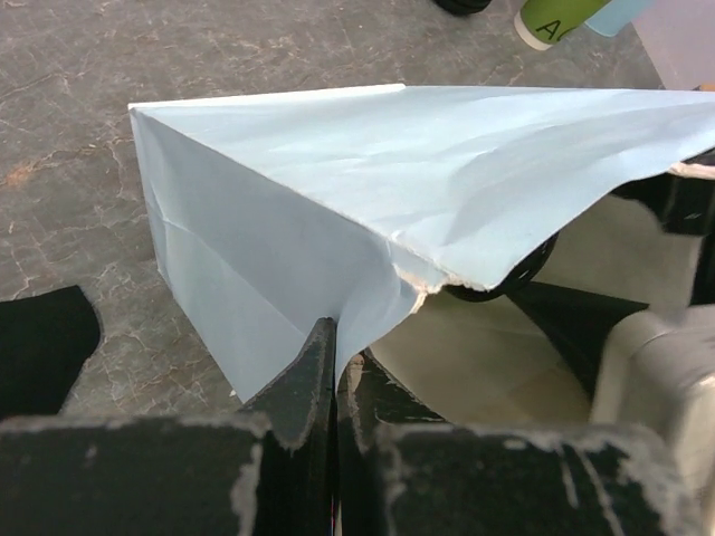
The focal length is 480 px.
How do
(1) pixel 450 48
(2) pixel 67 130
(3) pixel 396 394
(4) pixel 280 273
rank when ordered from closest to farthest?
(3) pixel 396 394, (4) pixel 280 273, (2) pixel 67 130, (1) pixel 450 48

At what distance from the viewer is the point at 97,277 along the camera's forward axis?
308mm

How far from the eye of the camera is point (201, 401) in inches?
12.24

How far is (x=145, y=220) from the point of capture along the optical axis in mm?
334

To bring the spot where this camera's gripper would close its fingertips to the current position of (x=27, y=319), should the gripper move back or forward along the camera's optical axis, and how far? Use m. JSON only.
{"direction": "forward", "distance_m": 0.121}

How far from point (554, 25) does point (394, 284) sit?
602mm

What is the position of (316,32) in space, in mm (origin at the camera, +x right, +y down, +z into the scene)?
(-40, -227, 465)

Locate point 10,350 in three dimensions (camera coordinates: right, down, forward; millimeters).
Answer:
(-189, 45, 255)

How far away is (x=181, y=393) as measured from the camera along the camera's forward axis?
0.307 meters

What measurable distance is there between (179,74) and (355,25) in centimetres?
20.0

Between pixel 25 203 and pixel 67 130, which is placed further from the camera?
pixel 67 130

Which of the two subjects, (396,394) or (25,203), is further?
(25,203)

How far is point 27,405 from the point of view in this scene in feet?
0.810

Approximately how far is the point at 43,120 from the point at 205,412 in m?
0.231

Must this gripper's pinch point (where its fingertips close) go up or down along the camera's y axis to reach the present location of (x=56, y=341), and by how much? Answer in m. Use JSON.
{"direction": "down", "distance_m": 0.023}

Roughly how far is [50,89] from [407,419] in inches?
14.81

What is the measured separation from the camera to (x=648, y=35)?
77.5 cm

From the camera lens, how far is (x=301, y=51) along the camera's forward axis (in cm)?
44.8

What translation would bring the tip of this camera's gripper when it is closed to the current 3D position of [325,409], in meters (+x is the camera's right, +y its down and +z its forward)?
(0.001, 0.005, -0.066)

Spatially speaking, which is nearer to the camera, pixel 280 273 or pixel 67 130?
pixel 280 273

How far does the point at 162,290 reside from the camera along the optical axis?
0.323 metres

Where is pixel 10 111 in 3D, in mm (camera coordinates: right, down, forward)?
(-237, -107, 319)

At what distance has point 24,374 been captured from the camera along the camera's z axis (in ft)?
0.827

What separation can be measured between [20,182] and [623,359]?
35.2 centimetres

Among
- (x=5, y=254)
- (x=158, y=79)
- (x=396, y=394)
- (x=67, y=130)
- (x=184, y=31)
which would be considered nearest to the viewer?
(x=396, y=394)

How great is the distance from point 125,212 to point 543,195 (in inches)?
11.78

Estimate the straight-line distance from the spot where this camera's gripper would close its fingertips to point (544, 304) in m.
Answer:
0.127
